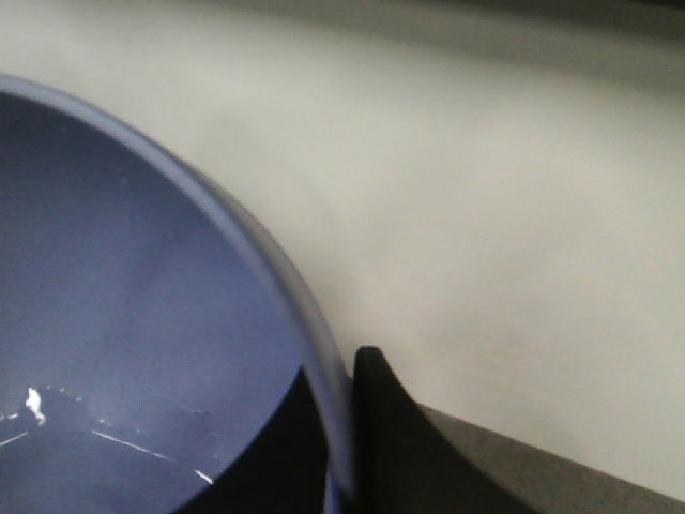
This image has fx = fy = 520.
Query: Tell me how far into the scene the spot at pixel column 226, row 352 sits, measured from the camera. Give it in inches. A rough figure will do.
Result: Close to 6 in.
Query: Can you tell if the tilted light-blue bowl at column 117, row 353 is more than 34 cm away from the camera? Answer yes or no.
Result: no
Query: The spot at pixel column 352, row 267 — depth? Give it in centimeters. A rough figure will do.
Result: Looks like 38 cm.
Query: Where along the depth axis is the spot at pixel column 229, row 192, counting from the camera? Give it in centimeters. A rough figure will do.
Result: 38 cm or so.
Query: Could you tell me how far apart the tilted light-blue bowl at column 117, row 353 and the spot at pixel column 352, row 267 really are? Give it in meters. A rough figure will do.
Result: Close to 0.23 m.
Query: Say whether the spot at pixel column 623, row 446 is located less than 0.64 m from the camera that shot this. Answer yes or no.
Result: yes
